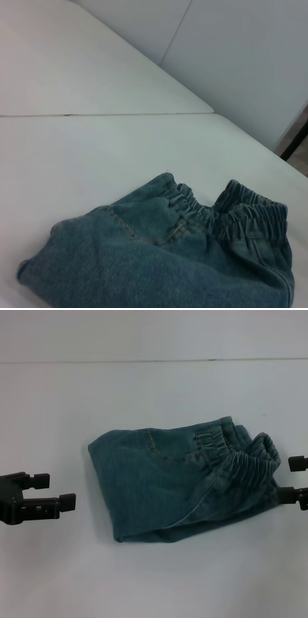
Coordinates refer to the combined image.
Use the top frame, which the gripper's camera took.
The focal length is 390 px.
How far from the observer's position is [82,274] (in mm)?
312

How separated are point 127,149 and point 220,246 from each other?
20.1 cm

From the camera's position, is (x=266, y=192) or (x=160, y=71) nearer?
(x=266, y=192)

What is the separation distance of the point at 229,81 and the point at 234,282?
2.169 feet

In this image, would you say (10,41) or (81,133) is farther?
(10,41)

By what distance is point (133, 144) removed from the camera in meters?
0.582

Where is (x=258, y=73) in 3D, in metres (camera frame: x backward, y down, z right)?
(-0.914, -0.188, 0.243)

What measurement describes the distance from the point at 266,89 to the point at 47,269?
0.732m

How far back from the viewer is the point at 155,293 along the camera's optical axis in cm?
31.9

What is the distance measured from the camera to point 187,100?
89.7 cm

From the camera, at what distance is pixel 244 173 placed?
0.685 m

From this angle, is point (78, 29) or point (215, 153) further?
point (78, 29)

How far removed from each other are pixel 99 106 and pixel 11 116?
17.8cm

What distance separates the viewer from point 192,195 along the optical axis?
0.491m

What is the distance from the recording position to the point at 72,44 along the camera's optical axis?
0.847 m

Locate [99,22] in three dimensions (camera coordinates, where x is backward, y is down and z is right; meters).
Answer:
(-1.130, -0.377, -0.157)

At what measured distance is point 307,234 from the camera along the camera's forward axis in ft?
1.947
